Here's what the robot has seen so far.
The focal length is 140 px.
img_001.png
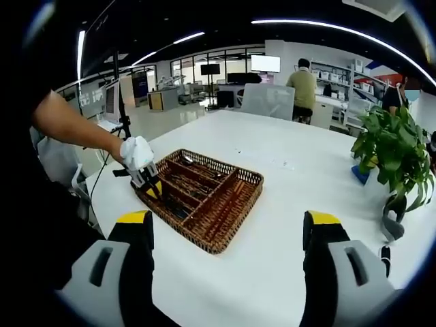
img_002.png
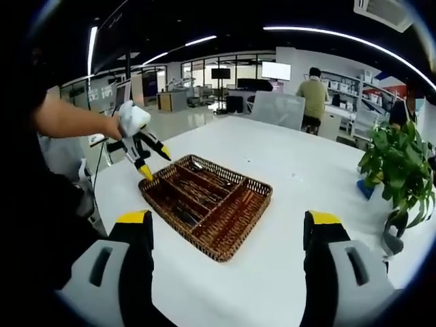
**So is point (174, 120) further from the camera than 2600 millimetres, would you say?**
Yes.

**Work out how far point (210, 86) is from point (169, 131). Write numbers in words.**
Three thousand forty-four millimetres.

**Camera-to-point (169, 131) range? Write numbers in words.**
Three thousand three hundred eighteen millimetres.

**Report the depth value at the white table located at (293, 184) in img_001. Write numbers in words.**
Four hundred fifty-one millimetres.

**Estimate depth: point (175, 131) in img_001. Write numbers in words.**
Eight hundred sixty-one millimetres.

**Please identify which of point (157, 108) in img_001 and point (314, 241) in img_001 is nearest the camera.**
Point (314, 241) in img_001.

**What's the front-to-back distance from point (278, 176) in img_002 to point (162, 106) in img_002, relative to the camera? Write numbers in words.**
Four thousand three hundred sixty-six millimetres.

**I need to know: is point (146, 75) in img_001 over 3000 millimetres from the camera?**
Yes.

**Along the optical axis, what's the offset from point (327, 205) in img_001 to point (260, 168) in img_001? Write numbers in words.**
One hundred seventy-six millimetres.

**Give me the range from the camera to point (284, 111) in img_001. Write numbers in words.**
One thousand fifty millimetres.

